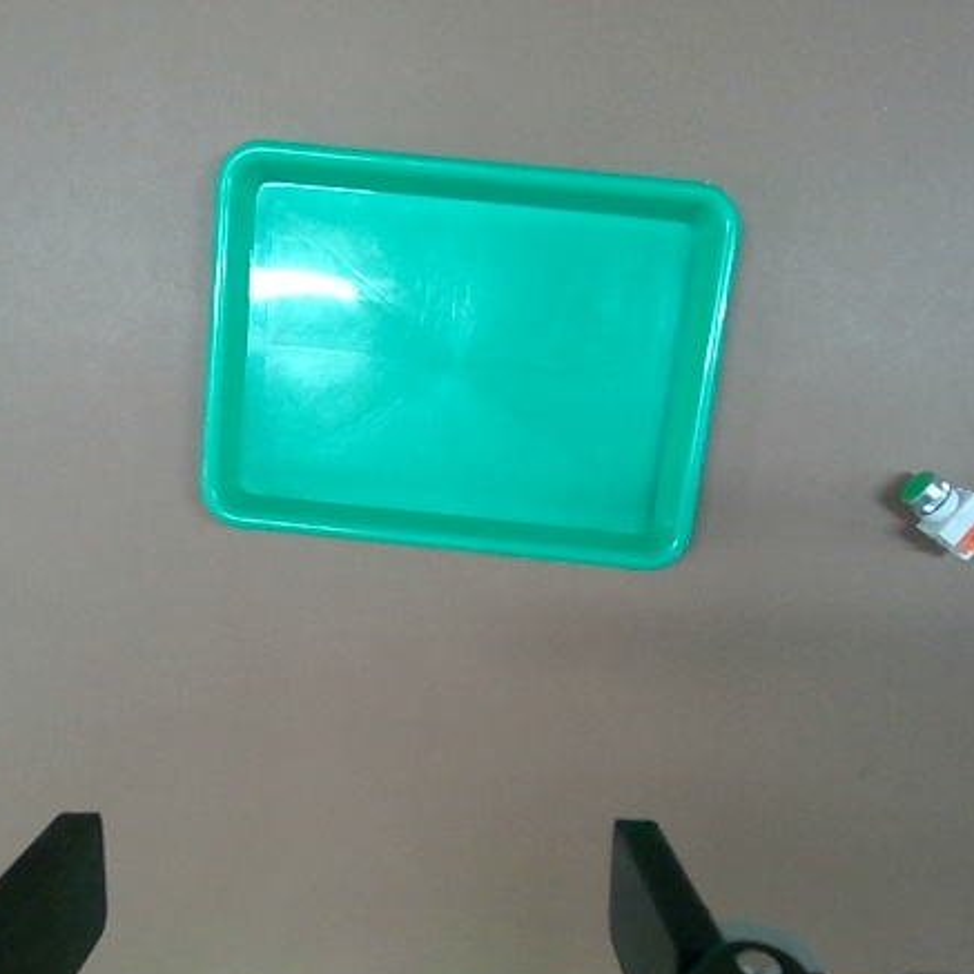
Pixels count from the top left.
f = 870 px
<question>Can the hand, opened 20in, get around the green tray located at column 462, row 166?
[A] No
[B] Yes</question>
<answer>B</answer>
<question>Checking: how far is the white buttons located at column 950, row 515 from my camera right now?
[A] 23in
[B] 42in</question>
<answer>A</answer>
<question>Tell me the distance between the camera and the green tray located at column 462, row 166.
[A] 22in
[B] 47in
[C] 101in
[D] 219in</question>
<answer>A</answer>
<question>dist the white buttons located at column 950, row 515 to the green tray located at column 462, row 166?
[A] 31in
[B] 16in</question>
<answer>B</answer>
